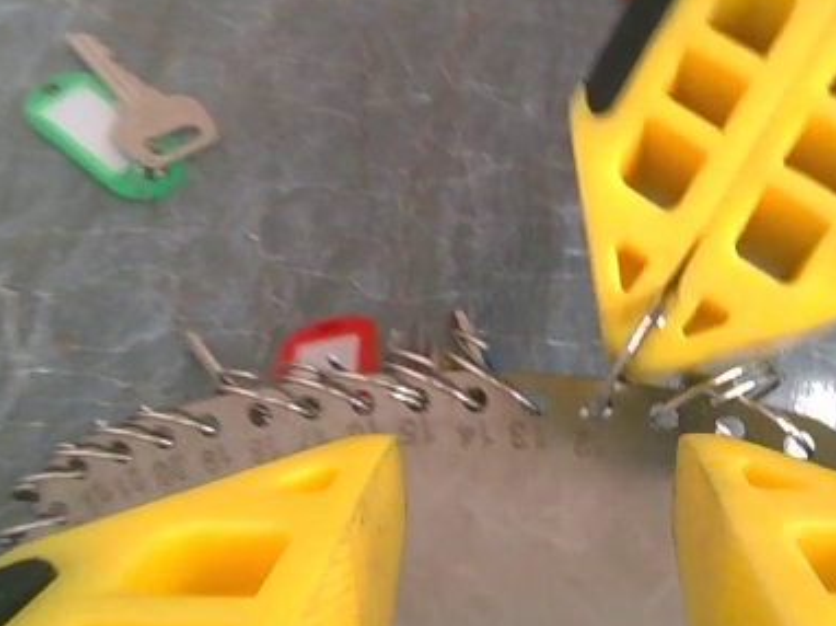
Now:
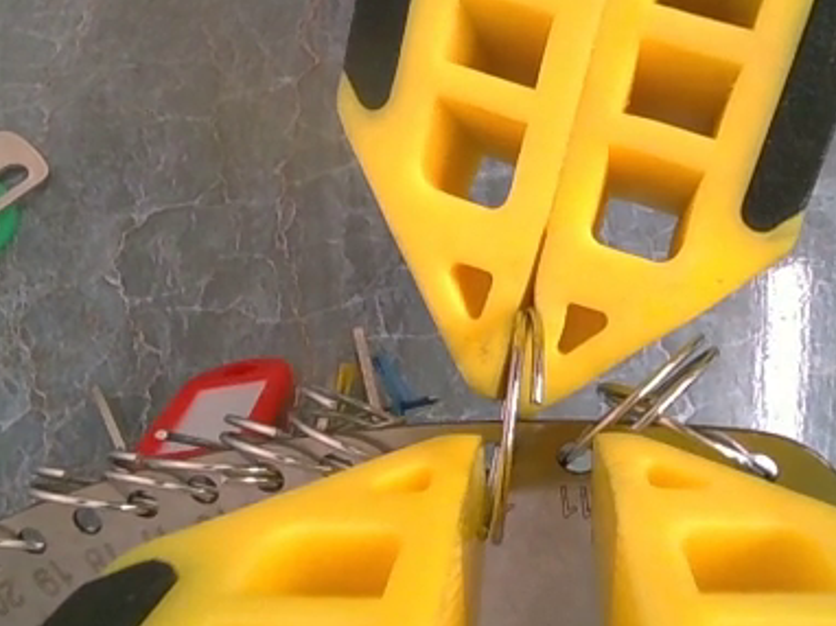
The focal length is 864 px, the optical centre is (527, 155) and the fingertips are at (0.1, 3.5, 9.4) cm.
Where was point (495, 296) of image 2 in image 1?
[645, 278]
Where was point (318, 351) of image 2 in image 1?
[414, 330]
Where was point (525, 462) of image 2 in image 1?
[619, 415]
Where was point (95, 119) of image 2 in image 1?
[260, 100]
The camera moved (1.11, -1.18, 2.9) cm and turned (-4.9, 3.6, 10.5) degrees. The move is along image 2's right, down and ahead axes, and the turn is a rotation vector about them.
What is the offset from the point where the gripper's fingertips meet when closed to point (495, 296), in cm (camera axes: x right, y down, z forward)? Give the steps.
Same point in image 1: (645, 278)
Lens distortion: small
Corrected for the turn = (645, 278) rotated by (4.9, -3.6, -10.5) degrees = (603, 185)
Parallax in y = 185 - 296 = -111 px
Pixels from centre = 185 - 155 = 30 px
Depth = (focal length * move down - pixels from centre * move ahead) / parallax = (864 * (-1.18) - 30 * 2.9) / (-111) = (-1019.52 - 87) / (-111) = -1106.52 / (-111) = 10.0 cm
Right of the camera = (x - centre x) * depth / focal length = (495 - 527) * 10.0 / 864 = -0.4 cm
Down from the camera = (y - centre y) * depth / focal length = (296 - 155) * 10.0 / 864 = 1.6 cm
From the fingertips = (right, down, depth) - fingertips = (-0.4, 1.6, 10.0) - (0.1, 3.5, 9.4) = (-0.5, -1.9, 0.6) cm
If I closed now, would that point be between the fingertips? maybe
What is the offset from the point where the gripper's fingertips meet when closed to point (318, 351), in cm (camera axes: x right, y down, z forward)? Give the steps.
Same point in image 1: (414, 330)
Lens distortion: small
Corrected for the turn = (414, 330) rotated by (4.9, -3.6, -10.5) degrees = (388, 278)
Parallax in y = 278 - 351 = -73 px
Pixels from centre = 278 - 155 = 123 px
Depth = (focal length * move down - pixels from centre * move ahead) / parallax = (864 * (-1.18) - 123 * 2.9) / (-73) = (-1019.52 - 356.7) / (-73) = -1376.22 / (-73) = 18.9 cm
Right of the camera = (x - centre x) * depth / focal length = (318 - 527) * 18.9 / 864 = -4.6 cm
Down from the camera = (y - centre y) * depth / focal length = (351 - 155) * 18.9 / 864 = 4.3 cm
From the fingertips = (right, down, depth) - fingertips = (-4.6, 4.3, 18.9) - (0.1, 3.5, 9.4) = (-4.7, 0.8, 9.5) cm
If I closed now, would that point be between the fingertips? no
